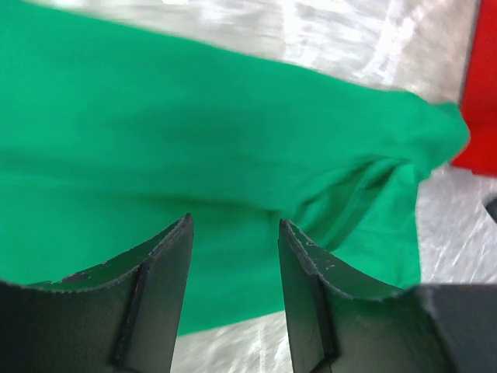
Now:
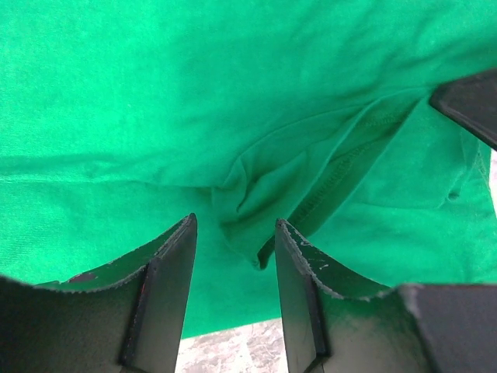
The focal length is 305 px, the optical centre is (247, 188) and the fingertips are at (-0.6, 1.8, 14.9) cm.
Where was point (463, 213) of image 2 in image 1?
[403, 239]
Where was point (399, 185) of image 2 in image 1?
[375, 219]
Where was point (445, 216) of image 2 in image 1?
[395, 240]
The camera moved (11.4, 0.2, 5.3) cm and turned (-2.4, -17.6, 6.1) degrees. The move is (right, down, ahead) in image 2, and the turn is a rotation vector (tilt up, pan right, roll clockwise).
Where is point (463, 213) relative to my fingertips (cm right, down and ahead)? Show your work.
Match in image 1: (403, 239)
Lens distortion: small
Corrected for the turn = (403, 239) rotated by (2.4, 17.6, -6.1) degrees = (553, 210)
Disparity in x = 553 − 463 = 90 px
Pixels from centre = 553 − 247 = 306 px
Depth = (focal length × move right − pixels from centre × move ahead) ÷ disparity = (305 × 11.4 − 306 × 5.3) ÷ 90 = (3477 − 1621.8) ÷ 90 = 1855.2 ÷ 90 = 20.6 cm
Right of the camera ≈ 14.8 cm
Down from the camera ≈ 1.7 cm
From the fingertips = (right, down, depth) − fingertips = (14.8, 1.7, 20.6) − (-0.6, 1.8, 14.9) = (15.4, -0.1, 5.7) cm
Is that point where the fingertips would close? no
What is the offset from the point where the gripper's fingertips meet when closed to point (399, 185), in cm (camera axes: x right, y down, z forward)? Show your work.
Match in image 1: (375, 219)
Lens distortion: small
Corrected for the turn = (375, 219) rotated by (2.4, 17.6, -6.1) degrees = (508, 189)
Disparity in x = 508 − 399 = 109 px
Pixels from centre = 508 − 247 = 261 px
Depth = (focal length × move right − pixels from centre × move ahead) ÷ disparity = (305 × 11.4 − 261 × 5.3) ÷ 109 = (3477 − 1383.3) ÷ 109 = 2093.7 ÷ 109 = 19.2 cm
Right of the camera = (x − centre x) × depth ÷ focal length = (399 − 247) × 19.2 ÷ 305 = 9.6 cm
Down from the camera = (y − centre y) × depth ÷ focal length = (185 − 188) × 19.2 ÷ 305 = -0.2 cm
From the fingertips = (right, down, depth) − fingertips = (9.6, -0.2, 19.2) − (-0.6, 1.8, 14.9) = (10.2, -2.0, 4.3) cm
Is that point where the fingertips would close? no
